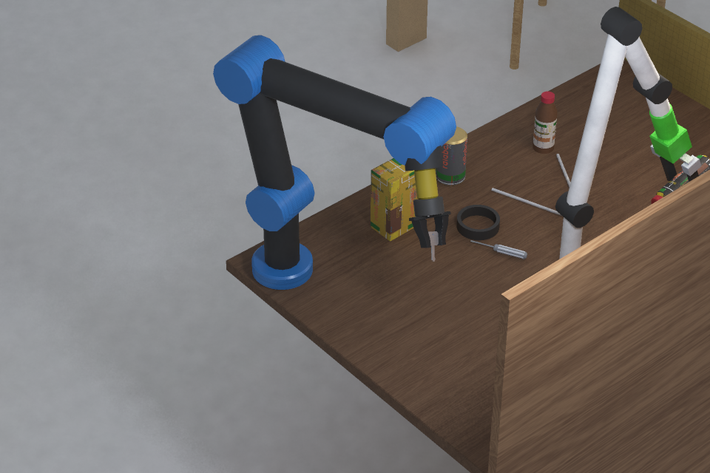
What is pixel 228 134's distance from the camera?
5.134m

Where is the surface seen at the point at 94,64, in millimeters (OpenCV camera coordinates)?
(-808, -533, 5409)

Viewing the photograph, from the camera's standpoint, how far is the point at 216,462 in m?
4.135

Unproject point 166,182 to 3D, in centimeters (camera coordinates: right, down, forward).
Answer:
(-53.4, -15.2, 495.6)

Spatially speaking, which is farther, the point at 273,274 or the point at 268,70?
the point at 273,274

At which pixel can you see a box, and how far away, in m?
(392,199), 3.642 m

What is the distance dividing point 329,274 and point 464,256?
0.947ft

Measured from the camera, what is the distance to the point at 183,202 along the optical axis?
192.38 inches

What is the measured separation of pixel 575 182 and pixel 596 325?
40.9 cm

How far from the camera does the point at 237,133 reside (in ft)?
16.853

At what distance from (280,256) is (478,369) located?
1.558 feet

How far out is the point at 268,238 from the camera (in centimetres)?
354.7

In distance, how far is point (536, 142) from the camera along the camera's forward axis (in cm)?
394.1

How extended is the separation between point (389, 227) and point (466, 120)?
5.096 feet

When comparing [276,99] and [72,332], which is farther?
[72,332]

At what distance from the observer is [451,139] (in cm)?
378.8

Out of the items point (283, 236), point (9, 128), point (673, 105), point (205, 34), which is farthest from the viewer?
point (205, 34)

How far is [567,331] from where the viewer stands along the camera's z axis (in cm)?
306.7
